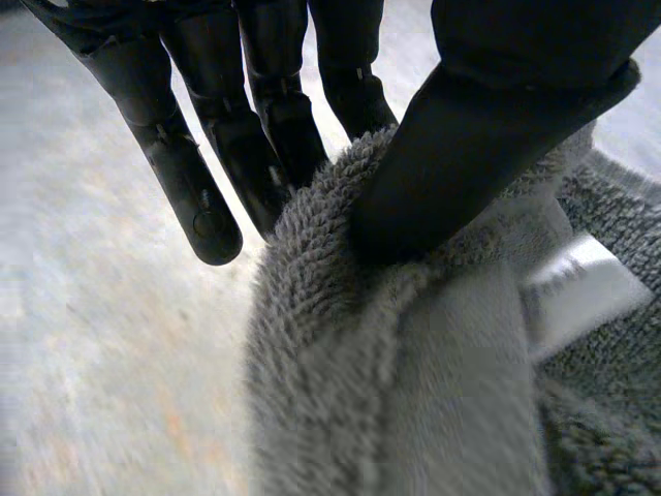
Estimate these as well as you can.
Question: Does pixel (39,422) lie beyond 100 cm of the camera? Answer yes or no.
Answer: no

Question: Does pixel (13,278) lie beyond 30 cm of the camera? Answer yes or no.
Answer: yes

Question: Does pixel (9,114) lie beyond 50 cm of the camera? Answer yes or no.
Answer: yes

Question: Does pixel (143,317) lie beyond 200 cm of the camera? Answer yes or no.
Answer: no

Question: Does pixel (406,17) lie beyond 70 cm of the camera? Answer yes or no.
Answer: yes

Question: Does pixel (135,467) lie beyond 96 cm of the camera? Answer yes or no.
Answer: no

